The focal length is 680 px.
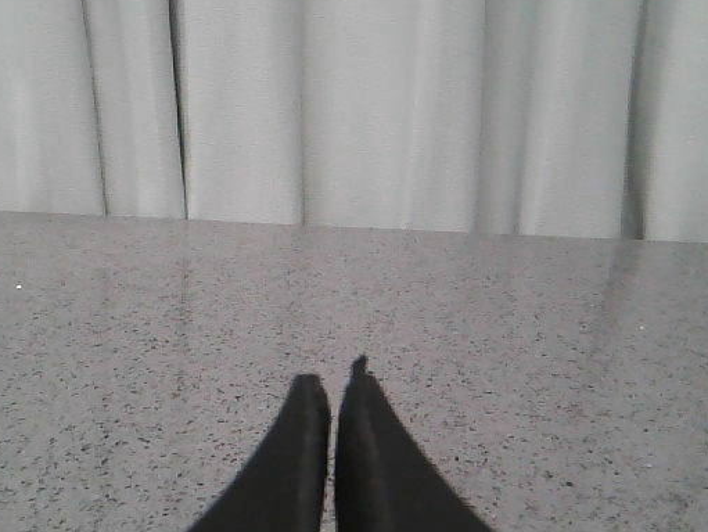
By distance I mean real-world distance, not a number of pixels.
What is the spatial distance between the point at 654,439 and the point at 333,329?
0.183m

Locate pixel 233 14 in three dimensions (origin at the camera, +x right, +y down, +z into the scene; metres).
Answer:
(-0.102, -0.212, 0.566)

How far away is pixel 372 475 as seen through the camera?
83 mm

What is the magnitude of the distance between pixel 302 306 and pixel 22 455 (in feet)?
0.644

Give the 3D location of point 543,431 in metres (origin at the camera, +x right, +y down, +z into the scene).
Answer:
(0.088, 0.076, 0.326)

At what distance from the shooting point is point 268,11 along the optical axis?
56.6cm

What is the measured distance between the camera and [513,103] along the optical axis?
0.614m

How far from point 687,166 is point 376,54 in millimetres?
293

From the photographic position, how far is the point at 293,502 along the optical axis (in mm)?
76

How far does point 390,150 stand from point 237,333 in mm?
272

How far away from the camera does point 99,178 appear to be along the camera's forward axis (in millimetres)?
622

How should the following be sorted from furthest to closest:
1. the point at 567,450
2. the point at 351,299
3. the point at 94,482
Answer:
the point at 351,299
the point at 567,450
the point at 94,482

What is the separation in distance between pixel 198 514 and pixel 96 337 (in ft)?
0.568

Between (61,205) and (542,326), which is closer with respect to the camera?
(542,326)

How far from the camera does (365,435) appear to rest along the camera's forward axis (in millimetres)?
92

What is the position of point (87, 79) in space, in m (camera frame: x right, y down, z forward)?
(-0.236, -0.165, 0.595)

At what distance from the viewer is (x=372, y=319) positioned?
0.436m

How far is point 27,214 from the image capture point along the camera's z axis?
63.3 cm

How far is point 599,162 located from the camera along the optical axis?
620 millimetres

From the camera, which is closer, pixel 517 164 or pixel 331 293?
pixel 331 293

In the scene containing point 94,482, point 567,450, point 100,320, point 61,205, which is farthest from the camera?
point 61,205

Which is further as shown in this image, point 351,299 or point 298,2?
point 298,2

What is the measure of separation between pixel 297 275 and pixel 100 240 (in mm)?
182
